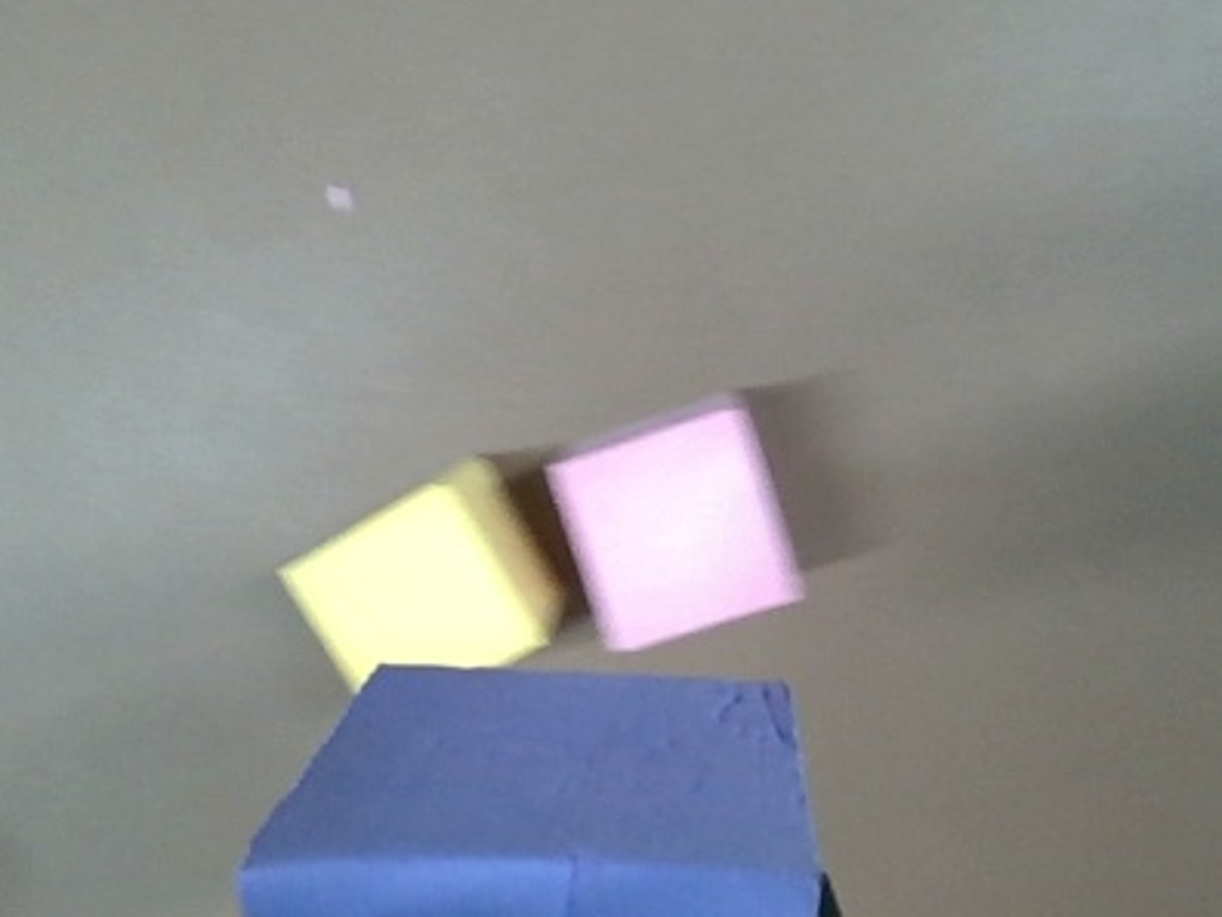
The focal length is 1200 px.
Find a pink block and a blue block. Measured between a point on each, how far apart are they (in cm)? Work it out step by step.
Pink block: pixel (671, 514), depth ~ 37.2 cm
Blue block: pixel (529, 890), depth ~ 12.6 cm
Offset in the image plane ~ 4.5 cm
Depth offset = 37.2 - 12.6 = 24.6 cm
Total distance = sqrt(offset in the image plane**2 + depth offset**2) = sqrt(4.5**2 + 24.6**2) = 25.0 cm
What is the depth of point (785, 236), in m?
0.412
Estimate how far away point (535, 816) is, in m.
0.135
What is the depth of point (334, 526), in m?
0.442
